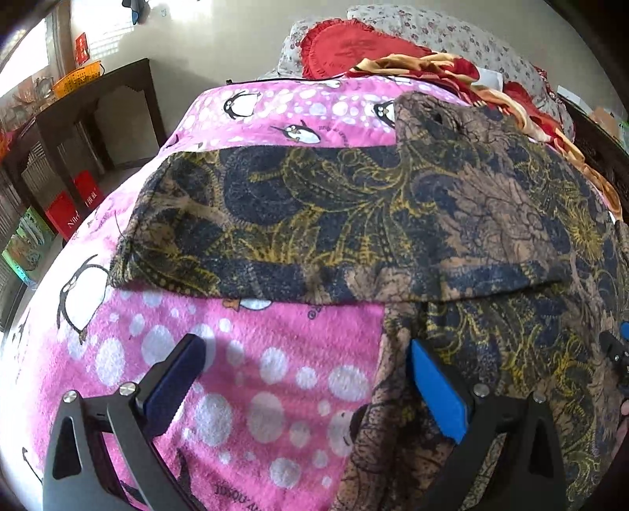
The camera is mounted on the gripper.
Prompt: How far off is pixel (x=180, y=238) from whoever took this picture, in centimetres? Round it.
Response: The depth is 12 centimetres.

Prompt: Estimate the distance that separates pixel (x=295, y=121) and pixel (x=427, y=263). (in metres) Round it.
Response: ~0.19 metres

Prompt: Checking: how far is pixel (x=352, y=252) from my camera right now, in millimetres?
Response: Its depth is about 122 millimetres.

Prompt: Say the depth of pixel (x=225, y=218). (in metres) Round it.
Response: About 0.13 metres from the camera.

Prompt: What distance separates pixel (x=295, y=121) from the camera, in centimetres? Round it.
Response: 21 centimetres.

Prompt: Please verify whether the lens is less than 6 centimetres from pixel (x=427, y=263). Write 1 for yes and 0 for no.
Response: 0

